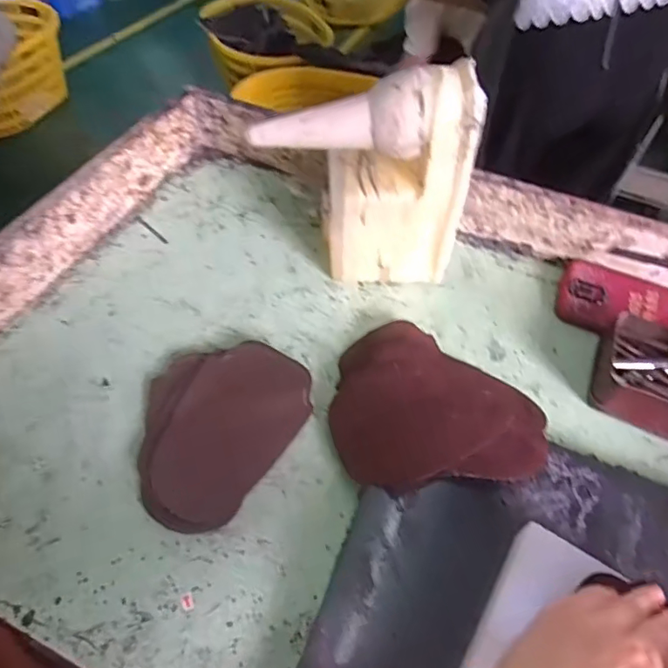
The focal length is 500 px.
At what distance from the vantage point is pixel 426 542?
36.2 cm

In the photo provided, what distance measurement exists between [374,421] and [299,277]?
0.195m

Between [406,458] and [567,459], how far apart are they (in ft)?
0.436

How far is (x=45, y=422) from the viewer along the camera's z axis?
1.399ft

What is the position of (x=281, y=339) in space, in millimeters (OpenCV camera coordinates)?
(-51, 6, 489)

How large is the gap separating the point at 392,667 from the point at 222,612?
121mm

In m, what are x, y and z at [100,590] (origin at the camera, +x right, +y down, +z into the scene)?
(-0.165, 0.182, 0.355)

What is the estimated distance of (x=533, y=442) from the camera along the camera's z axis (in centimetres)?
39.9

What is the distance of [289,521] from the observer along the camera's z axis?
0.390 meters

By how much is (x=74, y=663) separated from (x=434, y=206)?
0.440m

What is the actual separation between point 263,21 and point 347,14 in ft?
2.825

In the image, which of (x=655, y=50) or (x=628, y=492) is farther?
(x=655, y=50)

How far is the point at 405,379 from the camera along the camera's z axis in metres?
0.428

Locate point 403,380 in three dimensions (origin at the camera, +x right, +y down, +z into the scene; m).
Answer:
(0.059, 0.040, 0.426)

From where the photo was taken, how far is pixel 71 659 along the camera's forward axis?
331mm

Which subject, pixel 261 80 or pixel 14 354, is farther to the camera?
pixel 261 80

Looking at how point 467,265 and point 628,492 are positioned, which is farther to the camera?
point 467,265

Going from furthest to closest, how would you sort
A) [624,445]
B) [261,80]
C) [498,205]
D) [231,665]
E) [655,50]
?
[261,80]
[655,50]
[498,205]
[624,445]
[231,665]

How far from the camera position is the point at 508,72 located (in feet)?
2.573

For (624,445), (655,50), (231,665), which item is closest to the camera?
(231,665)

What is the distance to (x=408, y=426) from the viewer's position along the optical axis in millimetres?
401

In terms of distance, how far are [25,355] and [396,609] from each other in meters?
0.387

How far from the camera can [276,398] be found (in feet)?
1.426
